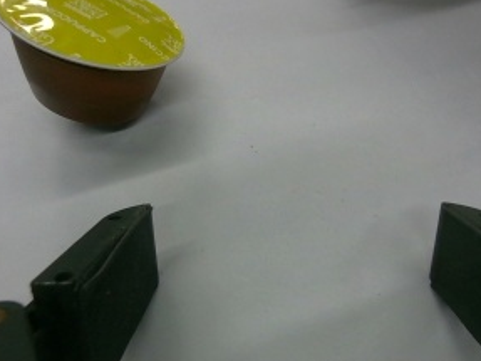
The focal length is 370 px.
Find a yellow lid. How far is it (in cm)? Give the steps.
Position in the image: (108, 32)
Endpoints: (12, 32), (181, 32)
Size in pixels = 181 − 12 = 169 px
True size ≈ 5.0 cm
Distance from the camera = focal length × true size / size in pixels = 370 × 5.0 / 169 = 10.9 cm
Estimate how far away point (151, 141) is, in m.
0.127
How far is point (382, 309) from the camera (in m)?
0.098
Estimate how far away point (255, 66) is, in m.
0.148
